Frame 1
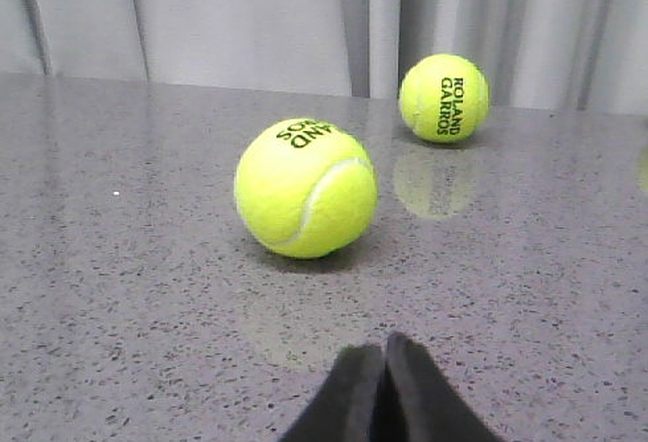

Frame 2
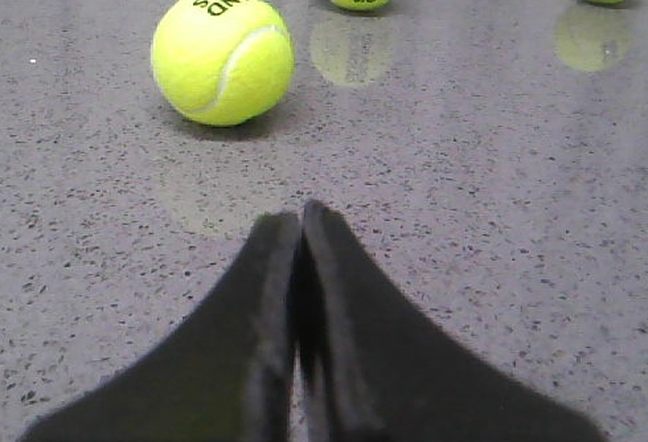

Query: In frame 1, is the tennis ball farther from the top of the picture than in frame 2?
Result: yes
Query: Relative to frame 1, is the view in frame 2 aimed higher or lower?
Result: lower
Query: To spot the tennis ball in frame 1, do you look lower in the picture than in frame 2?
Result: yes
